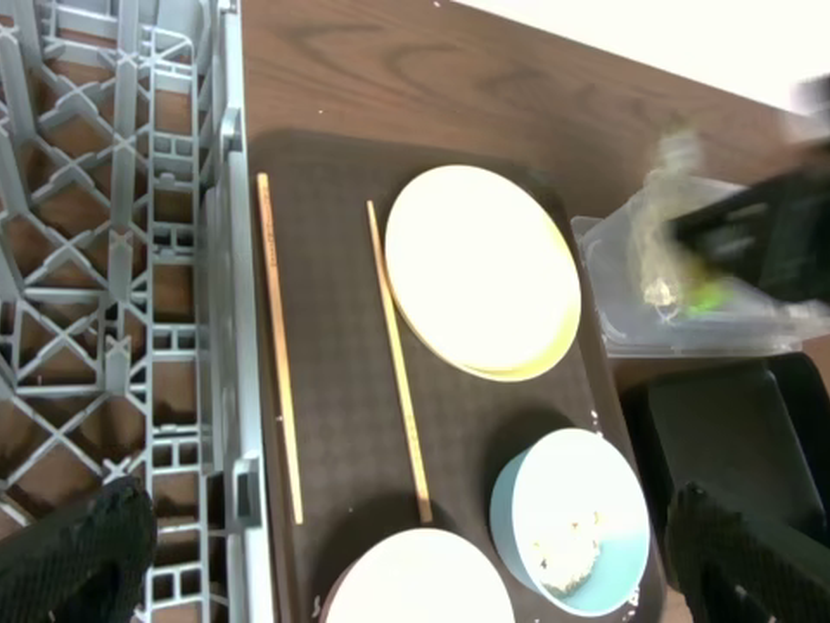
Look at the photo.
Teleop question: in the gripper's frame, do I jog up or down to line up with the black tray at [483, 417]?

Down.

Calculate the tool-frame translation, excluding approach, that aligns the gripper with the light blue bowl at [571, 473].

12.3 cm right, 21.9 cm down.

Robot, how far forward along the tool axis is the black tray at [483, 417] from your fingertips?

27.7 cm.

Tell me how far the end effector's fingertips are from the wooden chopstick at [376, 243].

35.0 cm.

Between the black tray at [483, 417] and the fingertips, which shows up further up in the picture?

The black tray at [483, 417].

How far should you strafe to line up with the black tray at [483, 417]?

5.9 cm right.

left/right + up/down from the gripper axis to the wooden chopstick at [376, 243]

2.3 cm left, 7.1 cm down.

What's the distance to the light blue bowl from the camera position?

41.8 cm.

